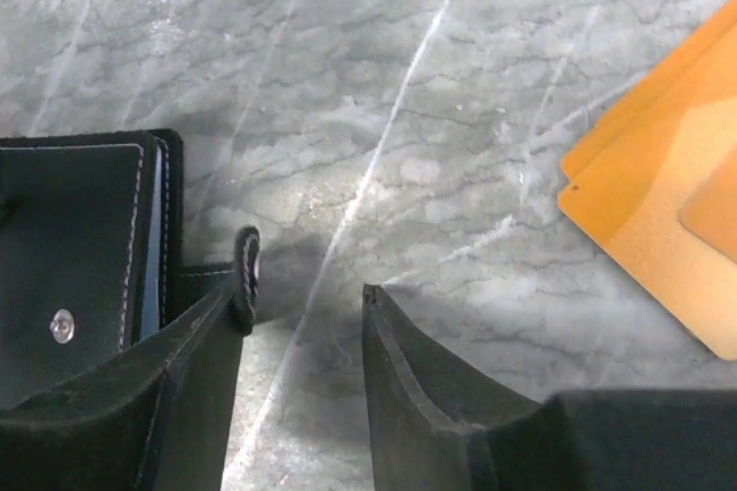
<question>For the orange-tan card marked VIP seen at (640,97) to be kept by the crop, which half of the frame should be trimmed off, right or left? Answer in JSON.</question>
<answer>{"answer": "left"}</answer>
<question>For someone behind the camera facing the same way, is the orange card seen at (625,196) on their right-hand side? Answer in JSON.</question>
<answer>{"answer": "yes"}</answer>
